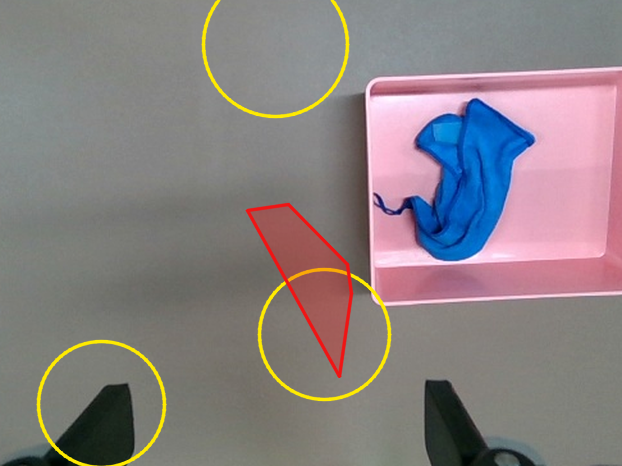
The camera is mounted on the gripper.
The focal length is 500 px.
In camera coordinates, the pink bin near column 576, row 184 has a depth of 607 mm.
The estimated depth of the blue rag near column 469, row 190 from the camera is 587 mm.
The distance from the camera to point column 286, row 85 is 584 mm.
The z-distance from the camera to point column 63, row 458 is 116 mm.
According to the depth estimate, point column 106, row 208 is 621 mm from the camera.
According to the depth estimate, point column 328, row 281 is 642 mm from the camera.
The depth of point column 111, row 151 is 604 mm.
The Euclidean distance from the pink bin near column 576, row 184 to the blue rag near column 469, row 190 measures 143 mm.
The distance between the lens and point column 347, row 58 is 575 mm.
